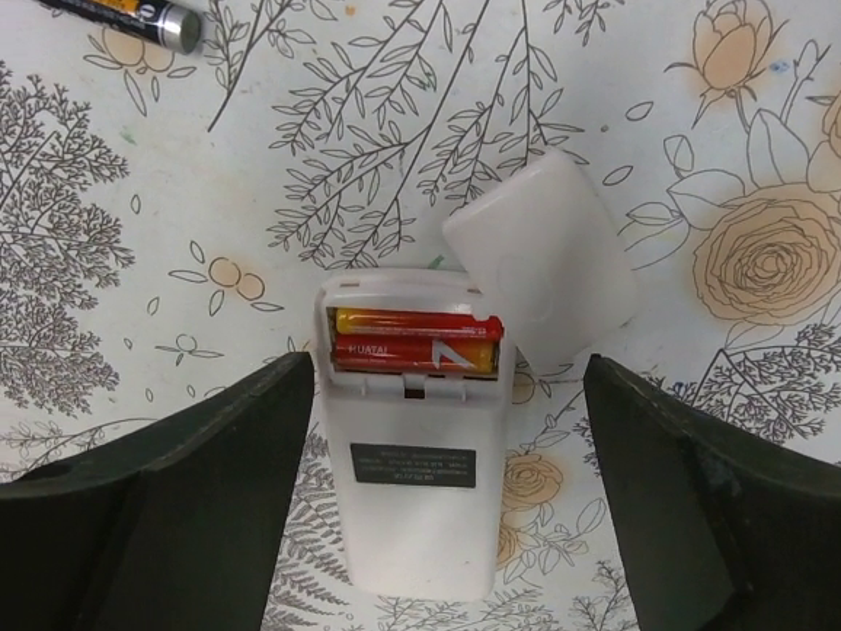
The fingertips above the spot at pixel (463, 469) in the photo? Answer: yes
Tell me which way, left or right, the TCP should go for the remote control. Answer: left
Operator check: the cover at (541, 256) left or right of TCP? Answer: right
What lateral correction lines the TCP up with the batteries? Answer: left 0.3 inches
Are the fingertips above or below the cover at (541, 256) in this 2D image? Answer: below
